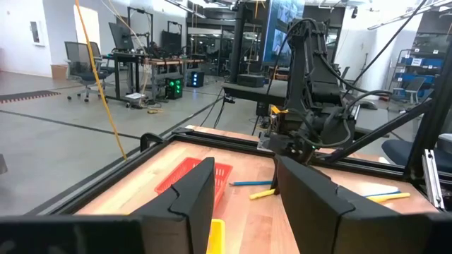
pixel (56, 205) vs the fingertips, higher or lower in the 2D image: lower
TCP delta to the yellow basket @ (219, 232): 0.9 inches to the left, then 8.0 inches down, then 6.6 inches forward
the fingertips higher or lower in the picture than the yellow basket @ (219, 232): higher
